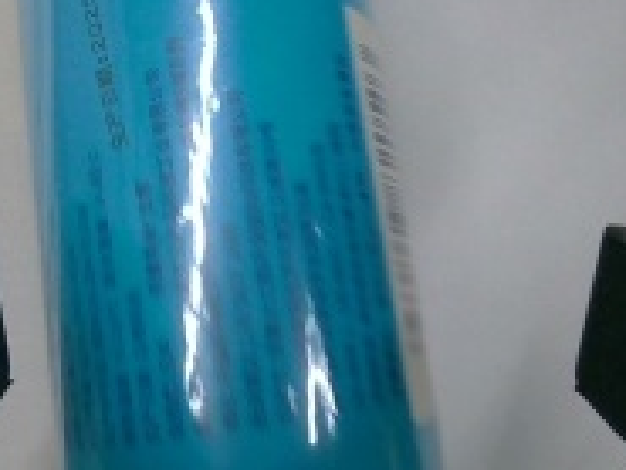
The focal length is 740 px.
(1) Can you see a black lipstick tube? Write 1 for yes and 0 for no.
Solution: 0
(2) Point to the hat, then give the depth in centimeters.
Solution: I can't spot any hat.
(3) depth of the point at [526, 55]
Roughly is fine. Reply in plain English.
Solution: The distance from the camera to the point at [526, 55] is 17 centimeters.
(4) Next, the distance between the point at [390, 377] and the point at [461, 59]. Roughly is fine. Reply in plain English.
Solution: Taking depth into account, the point at [390, 377] and the point at [461, 59] are 9 centimeters apart.
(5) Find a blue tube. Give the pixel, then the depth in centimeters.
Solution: [235, 295], 10 centimeters
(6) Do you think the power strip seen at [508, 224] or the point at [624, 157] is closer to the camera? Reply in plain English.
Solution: I'd need a view that shows the power strip, and this one doesn't.
